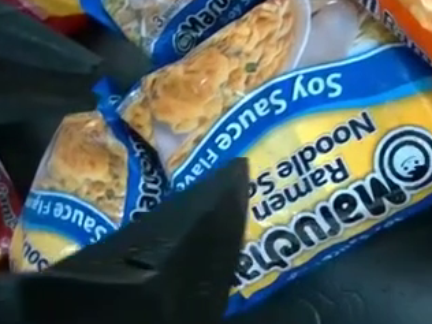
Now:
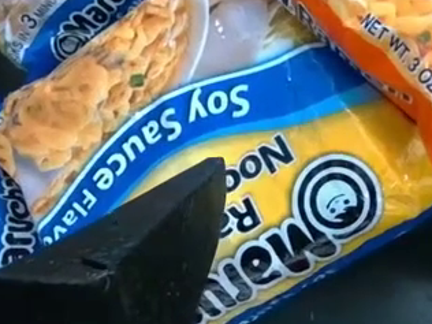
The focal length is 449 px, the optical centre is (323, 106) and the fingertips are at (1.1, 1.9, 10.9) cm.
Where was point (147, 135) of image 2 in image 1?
[258, 109]
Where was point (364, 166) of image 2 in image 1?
[431, 136]
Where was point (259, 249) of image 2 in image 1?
[347, 196]
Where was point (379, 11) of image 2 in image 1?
out of view
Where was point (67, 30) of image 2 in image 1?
[183, 29]
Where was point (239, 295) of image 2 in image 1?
[330, 231]
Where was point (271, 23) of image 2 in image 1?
[360, 27]
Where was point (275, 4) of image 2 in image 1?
[364, 12]
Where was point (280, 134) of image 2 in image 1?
[366, 111]
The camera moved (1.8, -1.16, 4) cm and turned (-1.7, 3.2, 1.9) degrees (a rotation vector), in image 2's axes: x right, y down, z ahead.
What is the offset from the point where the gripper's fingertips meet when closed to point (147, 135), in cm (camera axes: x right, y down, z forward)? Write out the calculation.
In image 1: (258, 109)
Lens distortion: small
Without the rotation = (258, 109) rotated by (1.7, -3.2, -1.9) degrees = (232, 98)
Shift in x = 232 - 147 = 85 px
Pixels from centre = 232 - 323 = -91 px
Depth = (focal length * move right - pixels from centre * move ahead) / shift = (449 * 1.8 - (-91) * 4) / 85 = (808.2 - (-364)) / 85 = 1172.2 / 85 = 13.8 cm
Right of the camera = (x - centre x) * depth / focal length = (147 - 323) * 13.8 / 449 = -5.4 cm
Down from the camera = (y - centre y) * depth / focal length = (135 - 106) * 13.8 / 449 = 0.9 cm
From the fingertips = (right, down, depth) - fingertips = (-5.4, 0.9, 13.8) - (1.1, 1.9, 10.9) = (-6.5, -1.0, 2.9) cm
Between the fingers? no
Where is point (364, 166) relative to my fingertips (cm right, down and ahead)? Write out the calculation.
In image 1: (431, 136)
Lens distortion: small
Without the rotation = (431, 136) rotated by (1.7, -3.2, -1.9) degrees = (405, 119)
Shift in y = 119 - 166 = -47 px
Pixels from centre = 119 - 106 = 13 px
Depth = (focal length * move down - pixels from centre * move ahead) / shift = (449 * (-1.16) - 13 * 4) / (-47) = (-520.84 - 52) / (-47) = -572.84 / (-47) = 12.2 cm
Right of the camera = (x - centre x) * depth / focal length = (364 - 323) * 12.2 / 449 = 1.1 cm
Down from the camera = (y - centre y) * depth / focal length = (166 - 106) * 12.2 / 449 = 1.6 cm
From the fingertips = (right, down, depth) - fingertips = (1.1, 1.6, 12.2) - (1.1, 1.9, 10.9) = (0.0, -0.3, 1.3) cm
Between the fingers? maybe
